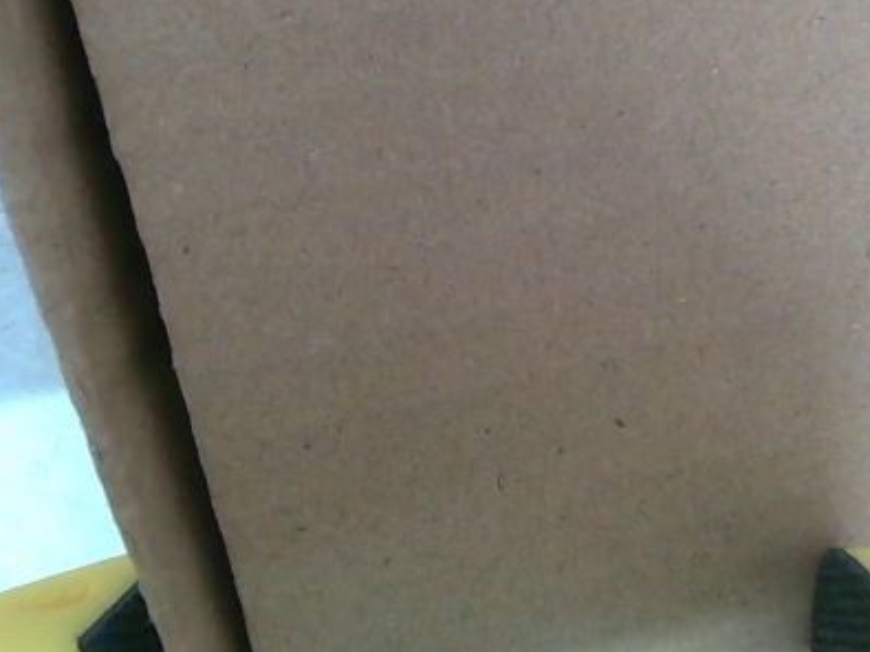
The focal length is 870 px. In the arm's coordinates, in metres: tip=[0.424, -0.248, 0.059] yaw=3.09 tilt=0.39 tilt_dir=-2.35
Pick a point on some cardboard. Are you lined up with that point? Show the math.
Cardboard: pixel (664, 155)
Where the gripper would land: (503, 596)
Gap right in the image: about 0.012 m
Gap up in the image: about 0.048 m
Image right, in the arm's axes = (cos(yaw), sin(yaw)) = (cos(3.09), sin(3.09)) = (-0.999, 0.052)
Image up, in the arm's axes = (-sin(yaw), cos(yaw)) = (-0.052, -0.999)
Move = gap right * image right + gap up * image up = 0.012 * (-0.999, 0.052) + 0.048 * (-0.052, -0.999) = (-0.014, -0.047) m
New position = tip + move = (0.424, -0.248) + (-0.014, -0.047) = (0.410, -0.295) m
Length of the move = sqrt((-0.014)^2 + (-0.047)^2) = 0.049 m
Lined up (within 0.02 m)? 0.049 >= 0.02, so no
